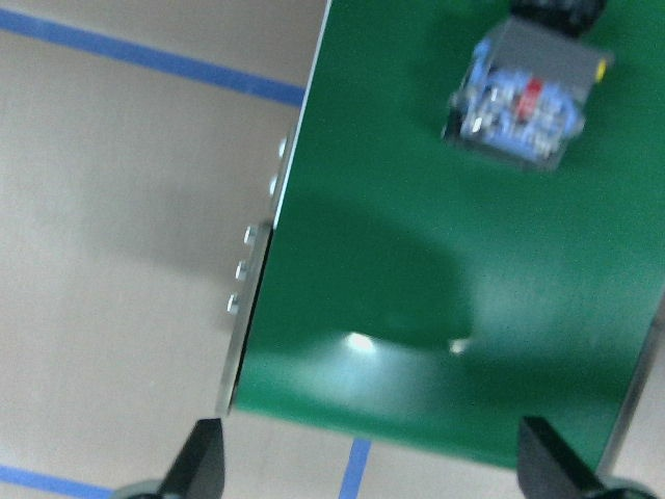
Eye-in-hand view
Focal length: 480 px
I want the depth gap: how far behind the spot at pixel (x=365, y=101) is the spot at pixel (x=121, y=76)?
(A) 0.067m
(B) 0.036m
(A) 0.067m
What's the distance from my viewpoint to the spot at pixel (x=36, y=48)?
(A) 0.034m
(B) 0.234m
(C) 0.064m
(D) 0.123m
(B) 0.234m
Find the depth of the spot at pixel (x=56, y=327).
(A) 0.032m
(B) 0.063m
(C) 0.127m
(D) 0.253m
(D) 0.253m
how far is the spot at pixel (x=365, y=101) from the spot at pixel (x=268, y=272) in real life
(A) 0.036m
(B) 0.140m
(C) 0.018m
(D) 0.071m
(D) 0.071m
